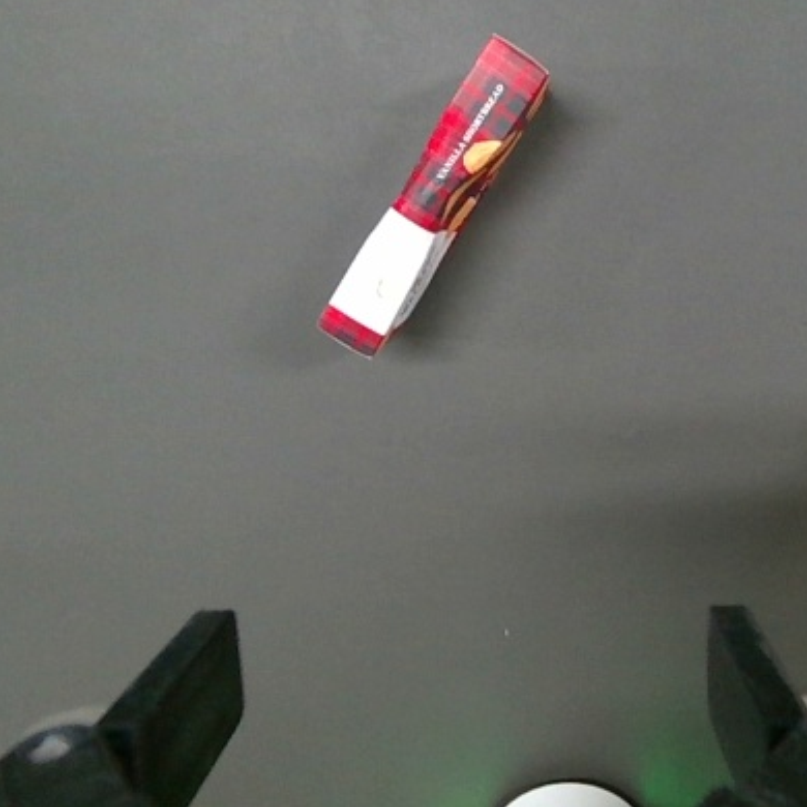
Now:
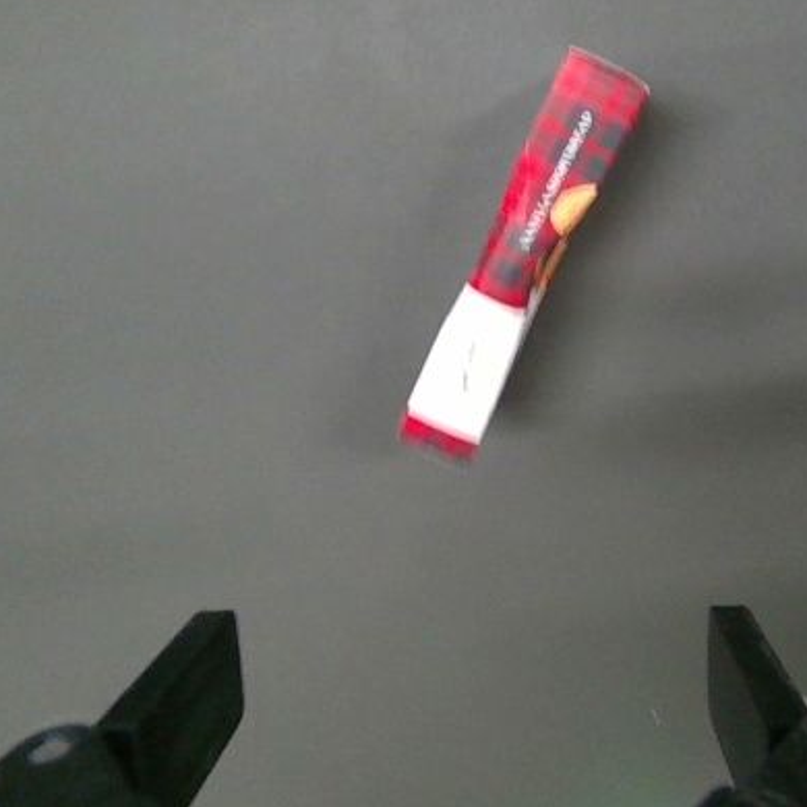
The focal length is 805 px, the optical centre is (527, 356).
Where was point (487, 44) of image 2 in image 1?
[432, 35]
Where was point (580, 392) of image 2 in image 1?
[474, 331]
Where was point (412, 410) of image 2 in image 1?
[332, 305]
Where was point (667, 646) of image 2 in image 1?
[523, 565]
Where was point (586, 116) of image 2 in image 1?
[499, 88]
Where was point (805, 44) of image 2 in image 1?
[678, 73]
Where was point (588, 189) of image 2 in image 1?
[495, 144]
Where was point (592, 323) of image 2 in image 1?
[490, 274]
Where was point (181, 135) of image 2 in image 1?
[165, 71]
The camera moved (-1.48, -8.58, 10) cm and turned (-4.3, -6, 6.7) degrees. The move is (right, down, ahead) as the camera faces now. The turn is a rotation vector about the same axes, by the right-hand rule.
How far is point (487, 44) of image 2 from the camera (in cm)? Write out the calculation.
Same point in image 1: (432, 35)
Lens distortion: small
With the camera's turn undone = (432, 35) rotated by (4.3, 6, -6.7) degrees = (474, -25)
Disparity in y = -25 - 44 = -69 px
Pixels from centre = -25 - 356 = -381 px
Depth = (focal length * move down - pixels from centre * move ahead) / disparity = (805 * (-8.58) - (-381) * 10) / (-69) = (-6906.9 - (-3810)) / (-69) = -3096.9 / (-69) = 44.9 cm
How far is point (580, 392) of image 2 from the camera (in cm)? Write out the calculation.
Same point in image 1: (474, 331)
Lens distortion: small
With the camera's turn undone = (474, 331) rotated by (4.3, 6, -6.7) degrees = (552, 272)
Disparity in y = 272 - 392 = -120 px
Pixels from centre = 272 - 356 = -84 px
Depth = (focal length * move down - pixels from centre * move ahead) / disparity = (805 * (-8.58) - (-84) * 10) / (-120) = (-6906.9 - (-840)) / (-120) = -6066.9 / (-120) = 50.6 cm
